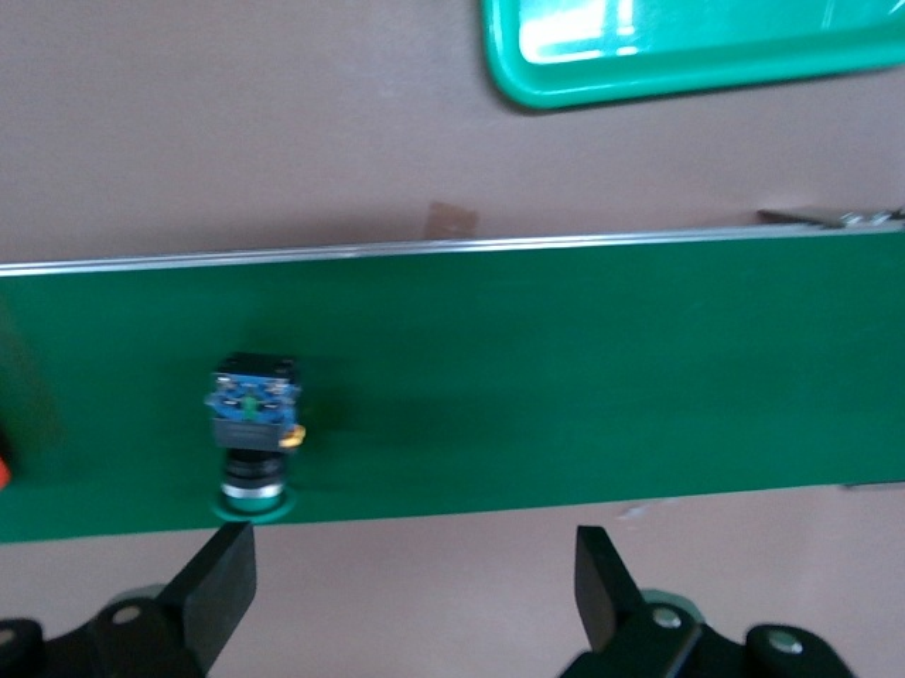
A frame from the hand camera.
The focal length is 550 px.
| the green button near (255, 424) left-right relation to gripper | left |
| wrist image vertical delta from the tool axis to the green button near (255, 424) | up 1.3cm |
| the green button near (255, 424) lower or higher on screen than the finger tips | higher |
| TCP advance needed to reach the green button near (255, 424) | 8.5cm |
